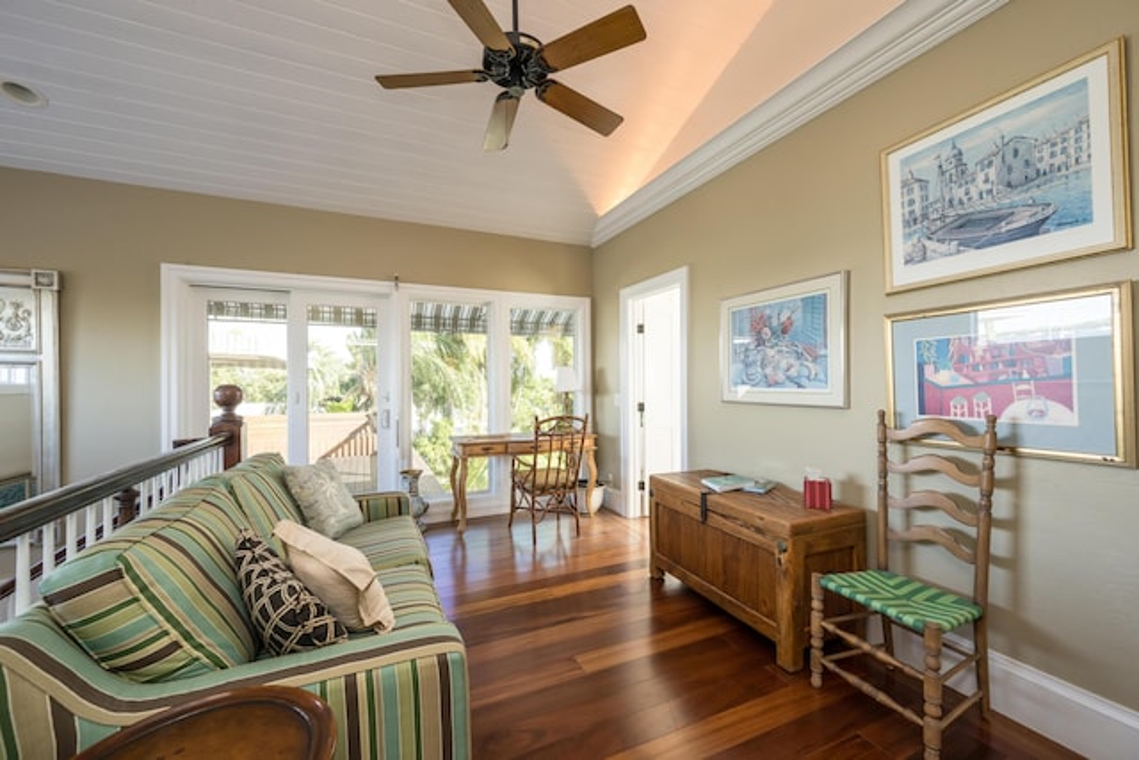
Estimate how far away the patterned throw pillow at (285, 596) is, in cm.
119.9
